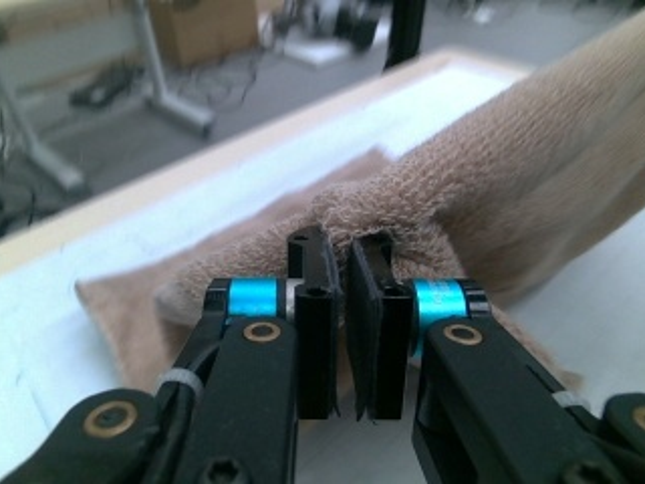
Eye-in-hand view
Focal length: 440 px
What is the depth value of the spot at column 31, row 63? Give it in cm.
approximately 165.5 cm
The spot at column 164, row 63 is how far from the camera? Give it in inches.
approximately 90.3 in
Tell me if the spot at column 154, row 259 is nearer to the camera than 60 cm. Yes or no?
yes
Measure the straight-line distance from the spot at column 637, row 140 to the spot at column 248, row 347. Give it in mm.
approximately 179 mm
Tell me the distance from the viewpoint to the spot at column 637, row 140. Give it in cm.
approximately 17.5 cm
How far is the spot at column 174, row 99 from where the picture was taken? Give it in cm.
approximately 186.8 cm
